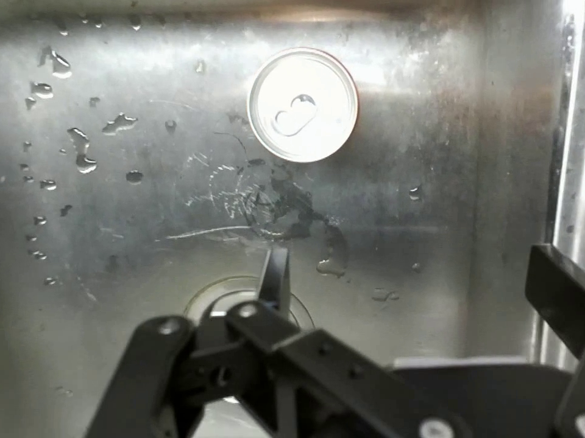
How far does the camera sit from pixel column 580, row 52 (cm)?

Estimated at 18.2 centimetres.

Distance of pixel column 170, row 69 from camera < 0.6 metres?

Yes

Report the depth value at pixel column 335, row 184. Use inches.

Maybe 12.4 inches.

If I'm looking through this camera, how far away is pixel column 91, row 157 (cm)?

33.1 centimetres, roughly.

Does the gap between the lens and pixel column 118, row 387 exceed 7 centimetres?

Yes

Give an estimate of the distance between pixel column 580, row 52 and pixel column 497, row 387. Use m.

Best guess: 0.162 metres.

